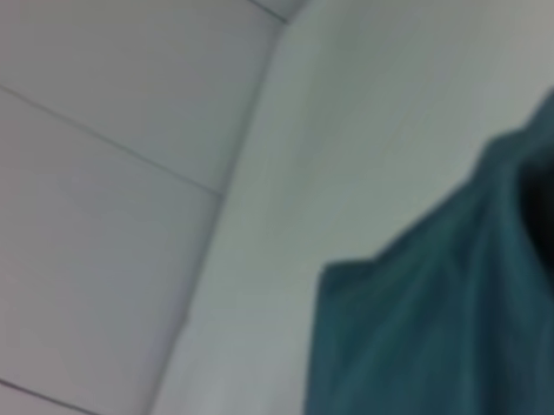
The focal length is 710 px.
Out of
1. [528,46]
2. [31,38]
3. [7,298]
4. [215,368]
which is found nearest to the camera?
[528,46]

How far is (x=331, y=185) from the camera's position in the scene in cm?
74.7

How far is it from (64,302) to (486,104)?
643 millimetres

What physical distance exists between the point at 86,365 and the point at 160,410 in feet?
0.385

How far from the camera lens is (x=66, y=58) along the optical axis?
3.504 ft

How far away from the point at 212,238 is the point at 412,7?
0.477m

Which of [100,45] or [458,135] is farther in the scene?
[100,45]

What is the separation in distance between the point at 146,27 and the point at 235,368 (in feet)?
2.043

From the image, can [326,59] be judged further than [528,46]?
Yes

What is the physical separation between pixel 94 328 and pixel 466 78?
0.614 meters

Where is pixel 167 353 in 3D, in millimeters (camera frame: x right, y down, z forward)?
(-153, 205, 1001)

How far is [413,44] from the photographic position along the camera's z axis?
72.6 centimetres

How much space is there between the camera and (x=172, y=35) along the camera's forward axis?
1.167 metres

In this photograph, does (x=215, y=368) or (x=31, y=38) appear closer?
(x=215, y=368)

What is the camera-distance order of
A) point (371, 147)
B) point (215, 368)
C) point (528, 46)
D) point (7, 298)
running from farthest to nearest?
point (7, 298) > point (215, 368) > point (371, 147) > point (528, 46)

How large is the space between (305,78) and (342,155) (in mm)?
303

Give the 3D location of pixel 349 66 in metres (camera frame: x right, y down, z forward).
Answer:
(0.089, -0.172, 0.874)

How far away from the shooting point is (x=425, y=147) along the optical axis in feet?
1.953

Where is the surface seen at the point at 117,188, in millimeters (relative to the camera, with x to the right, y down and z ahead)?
(-231, -27, 1047)

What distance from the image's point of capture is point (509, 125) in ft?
1.624

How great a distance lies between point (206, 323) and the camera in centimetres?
91.8

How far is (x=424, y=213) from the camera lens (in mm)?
544

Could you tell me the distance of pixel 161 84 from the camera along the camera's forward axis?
113.4 cm
